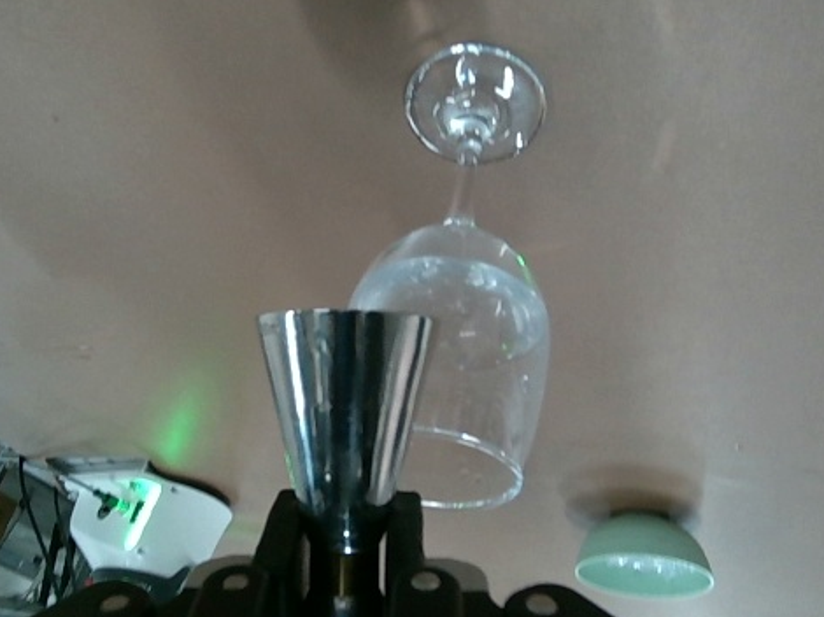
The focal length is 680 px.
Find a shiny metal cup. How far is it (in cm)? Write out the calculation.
Position in the image: (342, 367)
Opposite edges: (344, 311), (344, 553)
Size in pixels = 553 - 311 = 242 px
True size ~ 5.2 cm
Distance = focal length * true size / size in pixels = 680 * 5.2 / 242 = 14.6 cm
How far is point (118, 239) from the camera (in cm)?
47.0
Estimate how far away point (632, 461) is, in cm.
61.2
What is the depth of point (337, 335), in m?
0.135
